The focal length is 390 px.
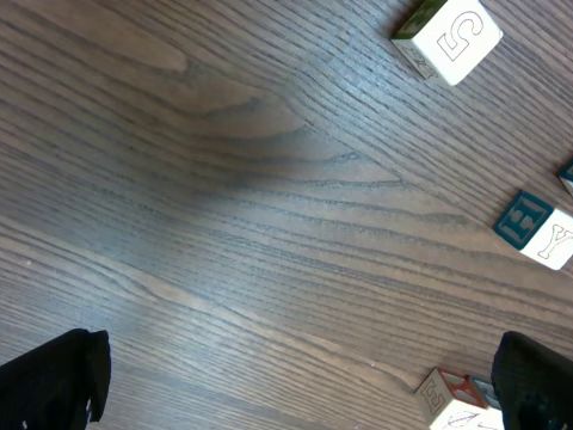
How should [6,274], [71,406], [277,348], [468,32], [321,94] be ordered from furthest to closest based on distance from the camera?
[277,348] → [6,274] → [321,94] → [468,32] → [71,406]

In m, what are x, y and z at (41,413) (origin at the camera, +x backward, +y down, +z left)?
(-0.075, 0.039, 0.048)

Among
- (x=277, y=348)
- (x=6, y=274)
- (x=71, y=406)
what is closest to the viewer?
(x=71, y=406)

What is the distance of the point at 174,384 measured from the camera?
0.878 feet

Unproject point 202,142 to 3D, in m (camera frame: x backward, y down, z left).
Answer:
(-0.203, -0.038, 0.044)

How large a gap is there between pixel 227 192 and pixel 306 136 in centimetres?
5.3

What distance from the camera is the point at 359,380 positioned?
0.284 m

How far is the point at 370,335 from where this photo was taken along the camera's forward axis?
0.877 feet

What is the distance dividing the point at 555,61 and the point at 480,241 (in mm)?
109

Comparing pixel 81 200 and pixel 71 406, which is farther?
pixel 81 200

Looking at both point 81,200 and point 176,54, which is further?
point 81,200

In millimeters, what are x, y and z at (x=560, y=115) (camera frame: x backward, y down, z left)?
(-217, -56, -155)

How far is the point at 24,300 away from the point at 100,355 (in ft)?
0.580

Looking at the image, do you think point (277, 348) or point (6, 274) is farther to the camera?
point (277, 348)

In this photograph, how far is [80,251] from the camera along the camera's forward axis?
0.221 meters

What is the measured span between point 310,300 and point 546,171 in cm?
16.3

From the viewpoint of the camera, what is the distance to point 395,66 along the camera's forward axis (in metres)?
0.198

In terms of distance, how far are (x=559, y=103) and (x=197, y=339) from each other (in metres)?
0.258

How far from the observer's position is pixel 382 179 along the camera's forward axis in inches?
8.73

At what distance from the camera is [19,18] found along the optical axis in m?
0.172

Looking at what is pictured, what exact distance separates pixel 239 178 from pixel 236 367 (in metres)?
0.137

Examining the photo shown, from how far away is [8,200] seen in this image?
0.205 m

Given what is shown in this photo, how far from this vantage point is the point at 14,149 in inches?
7.66
